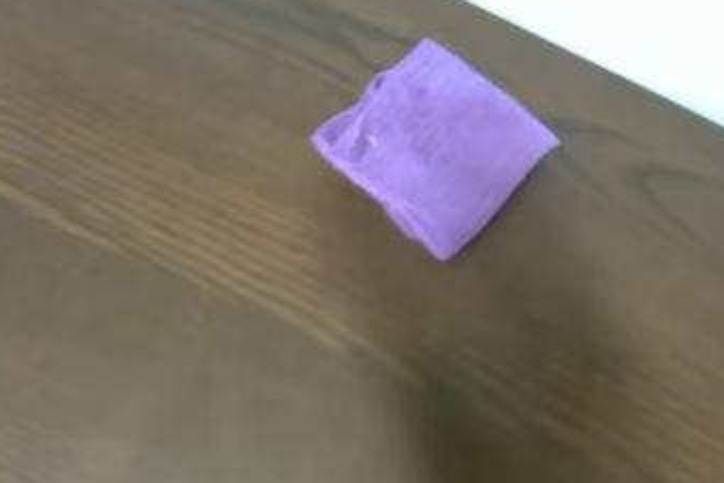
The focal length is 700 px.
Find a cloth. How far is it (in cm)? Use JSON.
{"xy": [438, 142], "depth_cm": 49.3}
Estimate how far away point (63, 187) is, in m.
0.449
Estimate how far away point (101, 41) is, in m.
0.500
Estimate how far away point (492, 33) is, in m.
0.603
